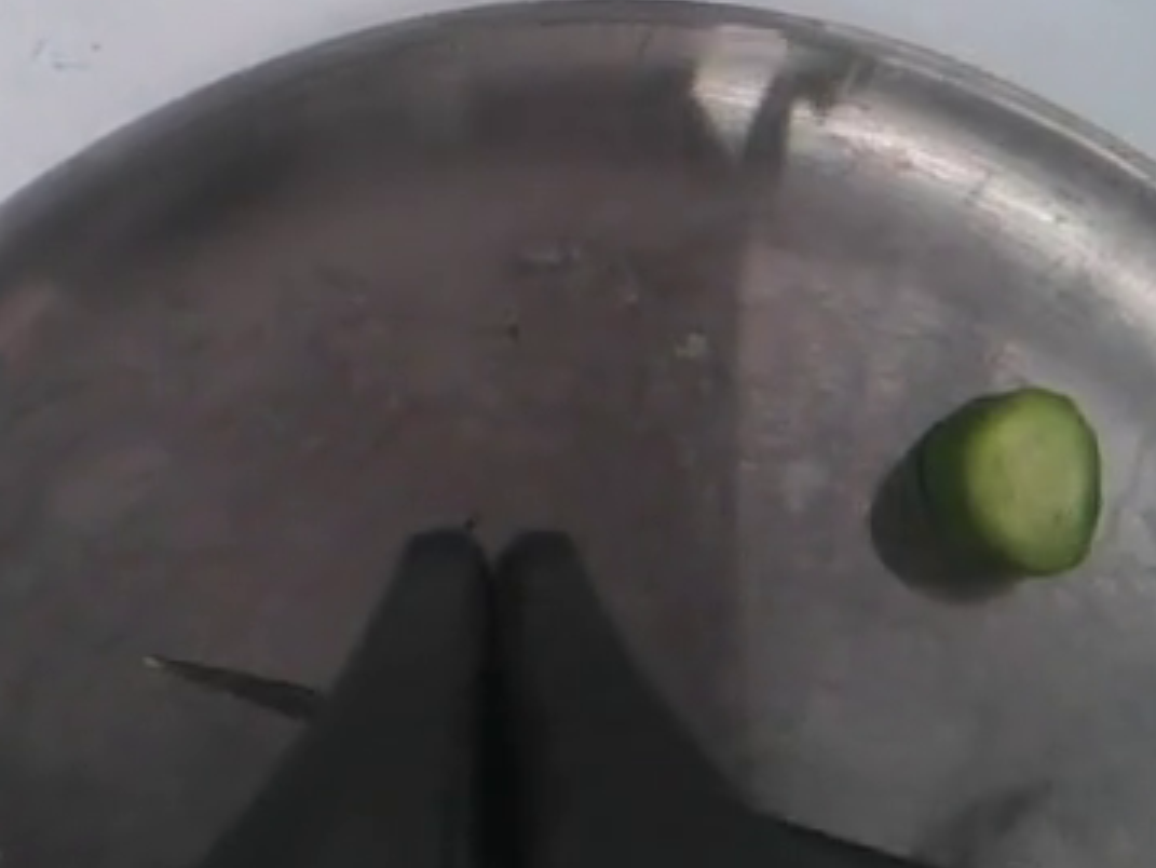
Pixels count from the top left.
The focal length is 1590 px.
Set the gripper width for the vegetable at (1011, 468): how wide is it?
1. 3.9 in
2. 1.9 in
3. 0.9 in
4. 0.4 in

3

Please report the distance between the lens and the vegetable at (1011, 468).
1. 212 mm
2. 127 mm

1

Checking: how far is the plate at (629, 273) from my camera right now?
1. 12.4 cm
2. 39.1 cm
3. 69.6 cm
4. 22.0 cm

4

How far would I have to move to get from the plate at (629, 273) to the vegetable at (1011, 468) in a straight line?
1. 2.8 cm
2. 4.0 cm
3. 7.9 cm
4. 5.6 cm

4

